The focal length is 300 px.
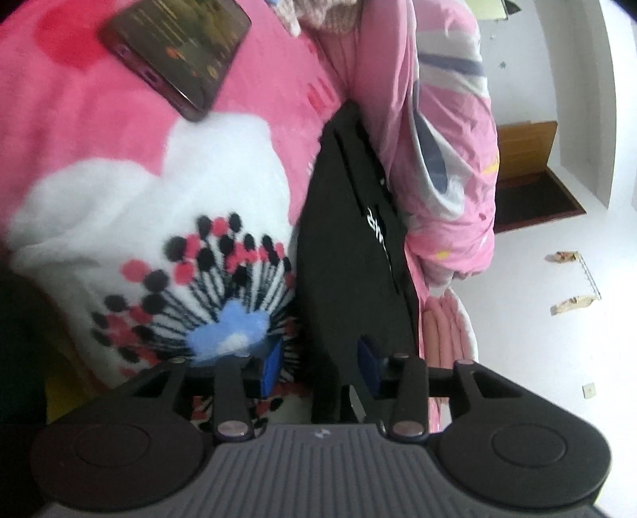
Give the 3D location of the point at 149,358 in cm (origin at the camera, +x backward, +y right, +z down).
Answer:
(-11.8, -7.9, 4.1)

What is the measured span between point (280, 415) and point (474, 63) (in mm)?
650

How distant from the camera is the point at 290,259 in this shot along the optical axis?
18.8 centimetres

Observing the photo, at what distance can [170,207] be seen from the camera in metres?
0.106

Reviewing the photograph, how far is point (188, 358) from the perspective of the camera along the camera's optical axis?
12.3 cm

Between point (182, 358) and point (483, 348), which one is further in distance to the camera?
point (483, 348)

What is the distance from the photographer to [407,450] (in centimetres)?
5.2

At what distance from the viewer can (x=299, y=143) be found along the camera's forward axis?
23.1cm

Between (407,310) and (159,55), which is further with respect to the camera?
(407,310)

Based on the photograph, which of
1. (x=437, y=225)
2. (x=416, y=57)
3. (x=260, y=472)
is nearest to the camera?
(x=260, y=472)

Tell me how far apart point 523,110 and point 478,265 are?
2.382m

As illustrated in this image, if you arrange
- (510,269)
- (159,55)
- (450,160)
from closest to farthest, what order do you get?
(159,55), (450,160), (510,269)

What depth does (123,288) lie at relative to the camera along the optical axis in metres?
0.099

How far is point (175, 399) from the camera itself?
0.222 ft

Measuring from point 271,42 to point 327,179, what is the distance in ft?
0.537

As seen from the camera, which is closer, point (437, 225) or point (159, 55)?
point (159, 55)

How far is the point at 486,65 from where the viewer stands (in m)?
1.952

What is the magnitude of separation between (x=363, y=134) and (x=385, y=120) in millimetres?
51

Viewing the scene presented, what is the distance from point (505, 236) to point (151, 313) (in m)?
2.661

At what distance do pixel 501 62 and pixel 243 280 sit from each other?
3.147 metres

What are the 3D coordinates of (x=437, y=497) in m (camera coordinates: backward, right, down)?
(-0.038, 0.021, 0.040)

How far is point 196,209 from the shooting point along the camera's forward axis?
119 mm

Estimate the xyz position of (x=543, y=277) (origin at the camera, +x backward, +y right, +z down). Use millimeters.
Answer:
(-1732, 1640, 46)
